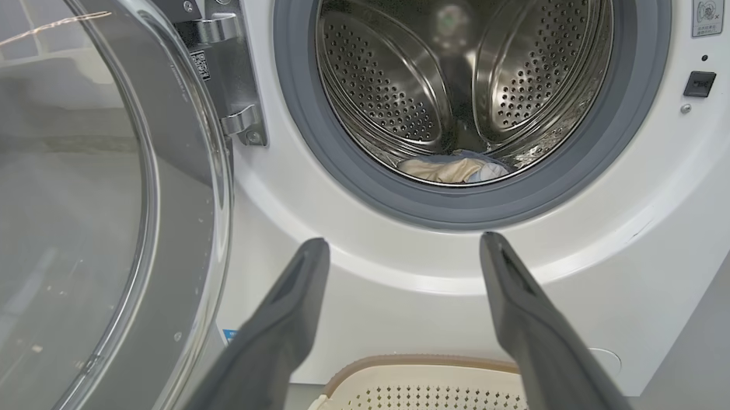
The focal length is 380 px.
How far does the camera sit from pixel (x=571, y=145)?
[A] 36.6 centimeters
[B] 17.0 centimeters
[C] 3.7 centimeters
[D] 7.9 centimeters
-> A
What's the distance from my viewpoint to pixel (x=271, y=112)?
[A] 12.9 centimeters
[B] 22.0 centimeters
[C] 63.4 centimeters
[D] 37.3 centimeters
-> D
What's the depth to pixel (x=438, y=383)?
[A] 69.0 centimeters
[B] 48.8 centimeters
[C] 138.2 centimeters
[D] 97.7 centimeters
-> B
